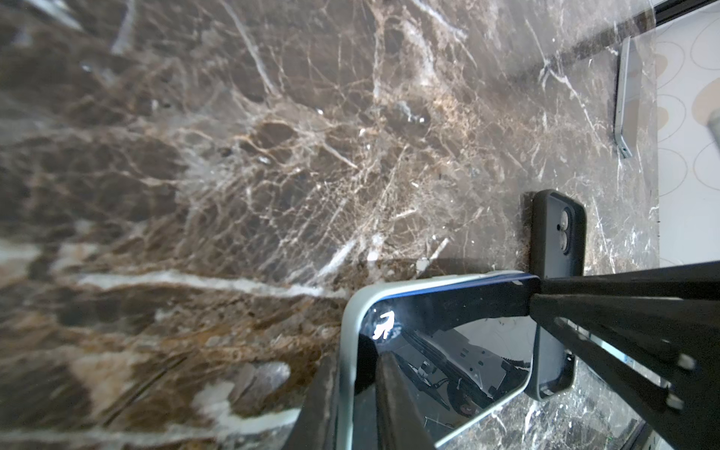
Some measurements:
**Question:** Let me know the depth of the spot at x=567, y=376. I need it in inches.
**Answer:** It's roughly 8.5 inches from the lens.

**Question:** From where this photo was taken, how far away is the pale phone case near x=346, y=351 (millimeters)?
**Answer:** Roughly 91 millimeters from the viewpoint.

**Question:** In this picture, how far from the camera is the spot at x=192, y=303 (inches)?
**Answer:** Maybe 3.0 inches.

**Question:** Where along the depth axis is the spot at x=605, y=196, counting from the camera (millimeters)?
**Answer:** The depth is 306 millimeters.

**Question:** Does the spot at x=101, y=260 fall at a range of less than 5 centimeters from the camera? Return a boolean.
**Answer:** False

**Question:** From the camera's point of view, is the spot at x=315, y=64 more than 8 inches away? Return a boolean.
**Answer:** False

